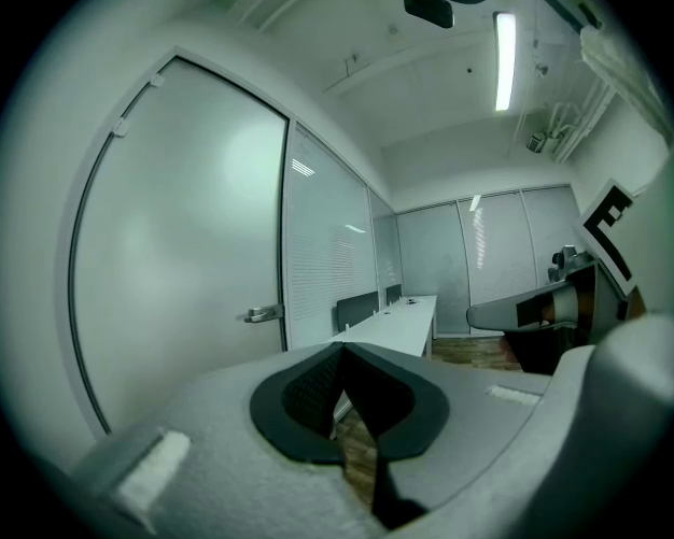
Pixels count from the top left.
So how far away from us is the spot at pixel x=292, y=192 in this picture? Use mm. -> ~917 mm.
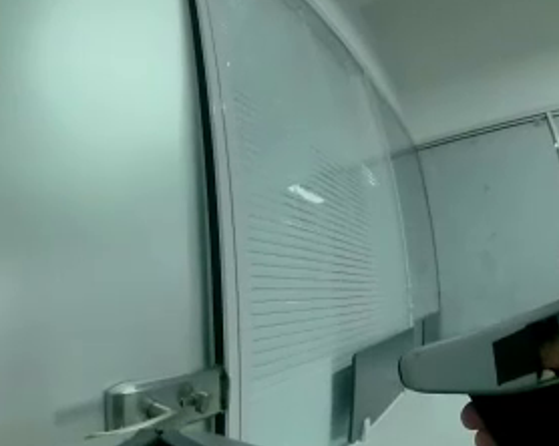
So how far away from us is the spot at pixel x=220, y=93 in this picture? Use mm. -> ~537 mm.
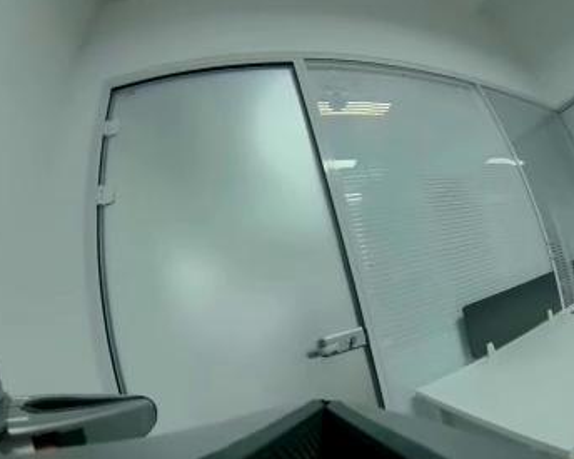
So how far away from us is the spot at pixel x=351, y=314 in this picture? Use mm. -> ~833 mm.
